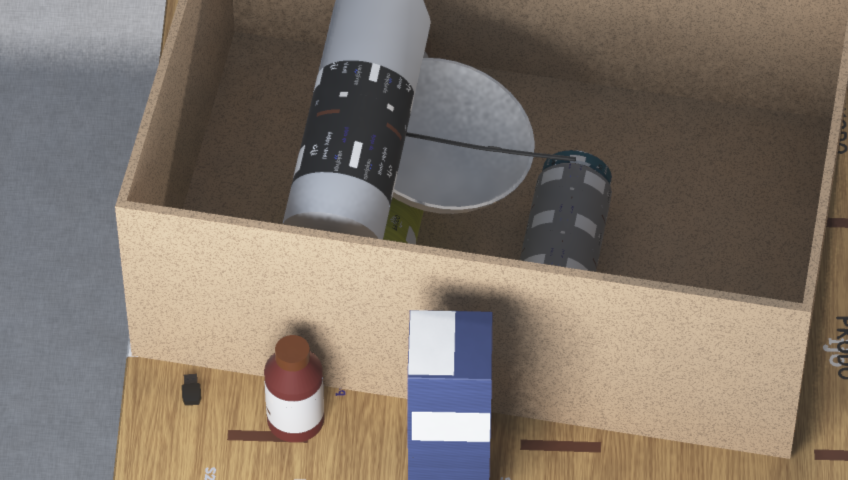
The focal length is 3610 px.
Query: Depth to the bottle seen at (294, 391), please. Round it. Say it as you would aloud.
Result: Three hundred fifteen centimetres.
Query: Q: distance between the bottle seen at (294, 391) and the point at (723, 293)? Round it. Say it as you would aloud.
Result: Thirty-nine centimetres.
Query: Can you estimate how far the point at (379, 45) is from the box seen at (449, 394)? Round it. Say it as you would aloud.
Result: Thirty-four centimetres.
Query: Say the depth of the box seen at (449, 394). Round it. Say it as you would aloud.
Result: Three hundred three centimetres.
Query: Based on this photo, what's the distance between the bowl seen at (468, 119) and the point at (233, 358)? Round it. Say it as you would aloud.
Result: Thirty-one centimetres.
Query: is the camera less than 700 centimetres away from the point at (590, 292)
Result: Yes.
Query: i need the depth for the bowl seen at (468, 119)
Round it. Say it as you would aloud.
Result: Three hundred thirty-two centimetres.
